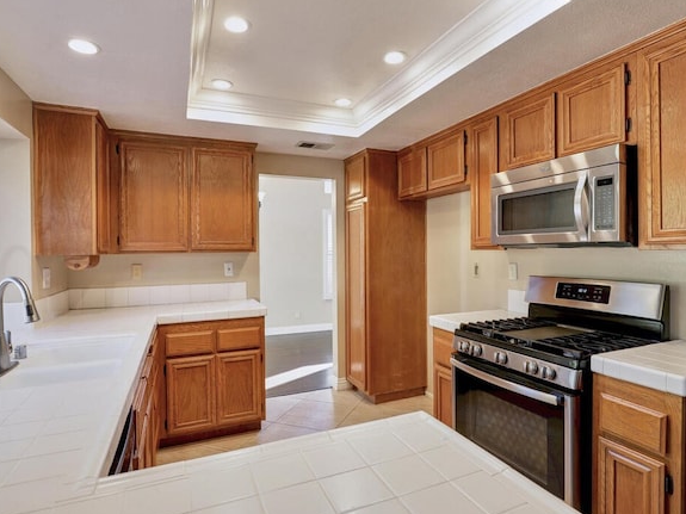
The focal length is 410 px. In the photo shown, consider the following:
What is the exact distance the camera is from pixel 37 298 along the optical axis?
2.49 metres

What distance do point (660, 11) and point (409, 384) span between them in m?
3.05

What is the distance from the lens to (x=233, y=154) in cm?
329

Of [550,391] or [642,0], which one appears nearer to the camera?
[642,0]

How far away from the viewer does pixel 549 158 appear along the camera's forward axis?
2.12m

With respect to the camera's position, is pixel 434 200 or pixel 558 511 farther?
pixel 434 200

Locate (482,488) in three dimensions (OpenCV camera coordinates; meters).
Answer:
(0.25, 0.42, 0.74)

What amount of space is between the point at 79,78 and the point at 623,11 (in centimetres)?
246

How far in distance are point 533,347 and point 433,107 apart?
152cm

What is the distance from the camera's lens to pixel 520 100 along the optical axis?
2.27 metres

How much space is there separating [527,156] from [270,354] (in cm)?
397

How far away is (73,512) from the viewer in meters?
0.68

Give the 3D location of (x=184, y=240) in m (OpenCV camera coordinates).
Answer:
(-1.22, -0.13, 3.18)

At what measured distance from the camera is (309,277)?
662cm

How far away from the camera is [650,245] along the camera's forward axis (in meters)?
1.71

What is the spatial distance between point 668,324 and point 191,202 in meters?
3.08

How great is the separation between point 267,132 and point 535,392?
7.92ft

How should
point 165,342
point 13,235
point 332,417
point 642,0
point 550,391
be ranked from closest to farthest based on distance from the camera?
point 642,0 < point 550,391 < point 13,235 < point 165,342 < point 332,417

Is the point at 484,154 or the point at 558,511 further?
the point at 484,154

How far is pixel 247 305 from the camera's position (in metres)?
3.17

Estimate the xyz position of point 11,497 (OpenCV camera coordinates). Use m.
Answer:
(-0.57, 0.42, 0.73)

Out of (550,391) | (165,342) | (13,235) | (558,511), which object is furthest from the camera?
(165,342)

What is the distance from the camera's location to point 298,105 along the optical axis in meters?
2.89
